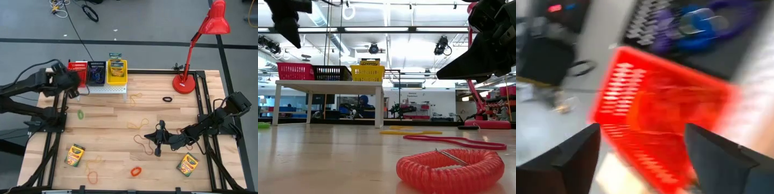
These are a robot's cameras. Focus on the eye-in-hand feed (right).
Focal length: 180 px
Please tell me the depth of the red basket near (664, 110) as seen from the camera. [cm] Answer in JSON.
Answer: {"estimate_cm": 24.2}
Relative to the gripper, how far over to the left or right is the red basket near (664, 110)? [cm] Answer in JSON. Count right as positive.
Answer: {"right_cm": 3.9}
